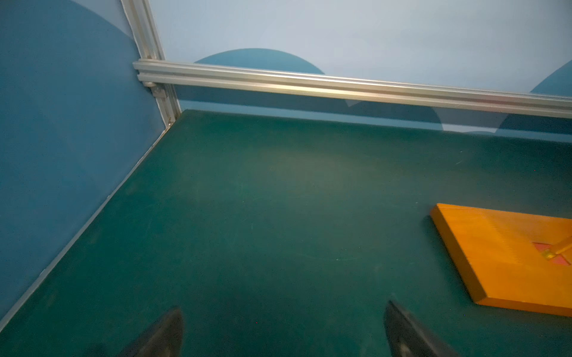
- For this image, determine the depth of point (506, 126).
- That's 44.3 cm.
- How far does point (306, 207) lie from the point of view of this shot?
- About 27.5 cm from the camera.
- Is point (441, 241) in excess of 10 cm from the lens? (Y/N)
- Y
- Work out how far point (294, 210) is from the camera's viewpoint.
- Maybe 27.1 cm.
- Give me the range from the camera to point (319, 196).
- Approximately 28.9 cm.
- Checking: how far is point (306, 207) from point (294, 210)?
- Looks like 1.8 cm.
